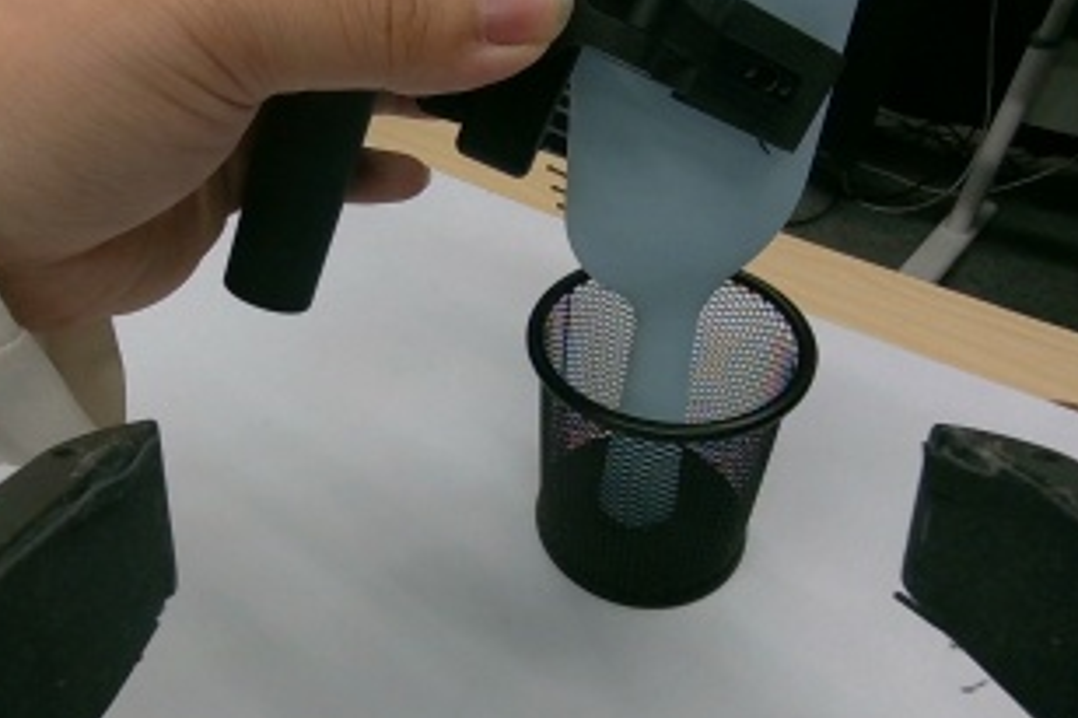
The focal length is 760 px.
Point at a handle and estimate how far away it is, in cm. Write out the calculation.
Pixel: (313, 124)
Endpoints: (248, 179), (342, 207)
Size in the image = √((342 − 248)² + (207 − 179)²) = 98 px
Real size ≈ 2.4 cm
Distance from the camera = focal length × real size / size in the image = 760 × 2.4 / 98 = 18.6 cm
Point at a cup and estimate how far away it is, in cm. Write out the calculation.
Pixel: (652, 481)
Endpoints: (541, 438), (772, 442)
Size in the image = √((772 − 541)² + (442 − 438)²) = 231 px
Real size ≈ 7.3 cm
Distance from the camera = focal length × real size / size in the image = 760 × 7.3 / 231 = 24.0 cm
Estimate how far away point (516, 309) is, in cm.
41.3
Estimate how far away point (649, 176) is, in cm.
19.1
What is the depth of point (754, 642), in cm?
27.1
